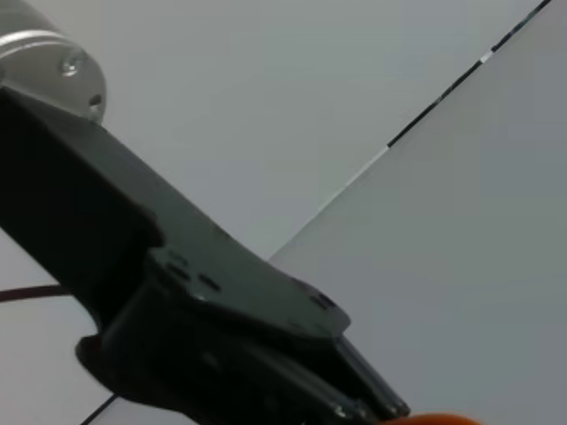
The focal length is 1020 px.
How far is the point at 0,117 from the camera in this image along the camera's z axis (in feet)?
0.787

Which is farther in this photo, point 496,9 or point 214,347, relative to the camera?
point 496,9

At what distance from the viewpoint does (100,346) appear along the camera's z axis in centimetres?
20.7

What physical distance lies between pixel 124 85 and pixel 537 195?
324 mm

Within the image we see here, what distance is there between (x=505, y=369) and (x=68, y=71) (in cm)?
50.2

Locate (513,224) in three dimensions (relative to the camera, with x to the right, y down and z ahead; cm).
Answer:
(17.7, 0.9, 77.6)

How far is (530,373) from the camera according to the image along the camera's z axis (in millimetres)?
684

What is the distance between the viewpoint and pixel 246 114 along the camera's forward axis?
820 mm

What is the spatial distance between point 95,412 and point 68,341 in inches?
2.89

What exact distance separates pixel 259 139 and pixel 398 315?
18.5 cm

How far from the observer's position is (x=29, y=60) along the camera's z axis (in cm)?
24.9

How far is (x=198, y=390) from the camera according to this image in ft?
0.679

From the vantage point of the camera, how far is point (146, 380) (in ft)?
0.675

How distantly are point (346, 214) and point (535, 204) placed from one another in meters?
0.167

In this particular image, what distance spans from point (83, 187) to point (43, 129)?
0.018 meters

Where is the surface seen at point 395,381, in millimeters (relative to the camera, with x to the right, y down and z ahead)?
(79, 121, 729)

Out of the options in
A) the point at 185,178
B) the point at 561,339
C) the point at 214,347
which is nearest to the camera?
the point at 214,347

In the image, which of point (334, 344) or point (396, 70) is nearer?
point (334, 344)

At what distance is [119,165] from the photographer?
242mm

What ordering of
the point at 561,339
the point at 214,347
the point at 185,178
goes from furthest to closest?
the point at 185,178, the point at 561,339, the point at 214,347

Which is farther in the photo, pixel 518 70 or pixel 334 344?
pixel 518 70

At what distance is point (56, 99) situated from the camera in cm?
25.9

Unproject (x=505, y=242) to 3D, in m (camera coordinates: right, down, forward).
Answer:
(0.168, 0.023, 0.767)
